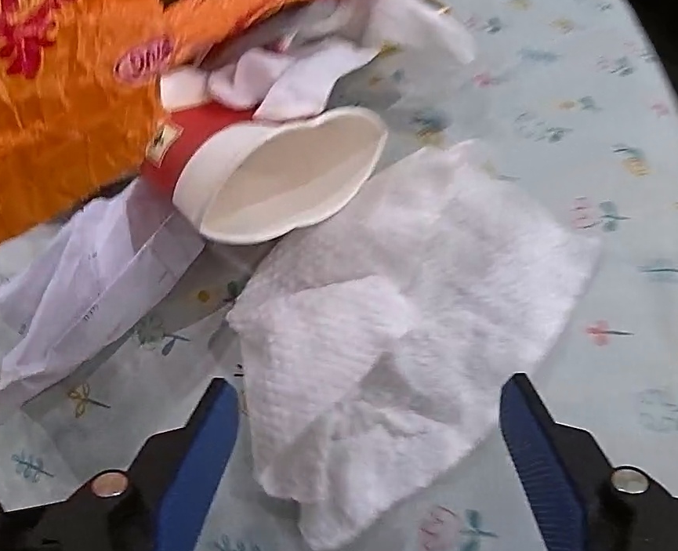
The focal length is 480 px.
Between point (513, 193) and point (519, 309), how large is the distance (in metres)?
0.052

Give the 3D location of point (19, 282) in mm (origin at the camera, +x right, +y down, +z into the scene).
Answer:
(-129, 3, 166)

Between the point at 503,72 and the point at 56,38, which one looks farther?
the point at 503,72

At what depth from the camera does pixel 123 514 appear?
69 millimetres

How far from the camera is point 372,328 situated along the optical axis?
17.2 cm

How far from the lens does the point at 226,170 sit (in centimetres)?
13.7

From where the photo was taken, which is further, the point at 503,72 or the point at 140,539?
the point at 503,72

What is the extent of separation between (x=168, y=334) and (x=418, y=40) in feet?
0.530

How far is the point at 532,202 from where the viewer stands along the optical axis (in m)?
0.187

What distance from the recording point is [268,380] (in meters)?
0.166

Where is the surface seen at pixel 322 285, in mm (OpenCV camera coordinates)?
(-6, 4, 182)

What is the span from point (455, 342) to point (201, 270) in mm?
102

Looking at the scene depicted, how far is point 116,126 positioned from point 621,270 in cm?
17.8

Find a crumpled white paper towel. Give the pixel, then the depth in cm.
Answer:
[398,288], 17.8 cm

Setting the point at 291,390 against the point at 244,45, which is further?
the point at 244,45

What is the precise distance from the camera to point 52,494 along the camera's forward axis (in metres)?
0.155

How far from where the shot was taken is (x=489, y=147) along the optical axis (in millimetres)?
203

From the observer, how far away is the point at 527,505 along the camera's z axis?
0.138 meters
